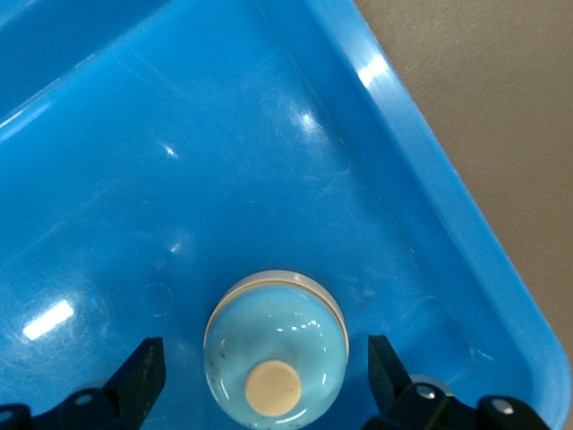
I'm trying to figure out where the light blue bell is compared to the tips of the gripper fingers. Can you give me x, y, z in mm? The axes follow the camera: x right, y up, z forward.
(6, 11, -37)
